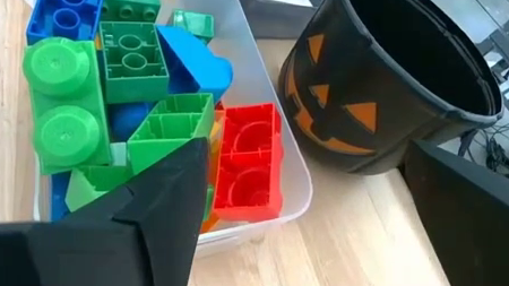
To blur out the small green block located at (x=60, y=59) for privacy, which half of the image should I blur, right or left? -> left
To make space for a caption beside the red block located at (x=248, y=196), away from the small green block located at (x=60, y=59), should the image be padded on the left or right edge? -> right
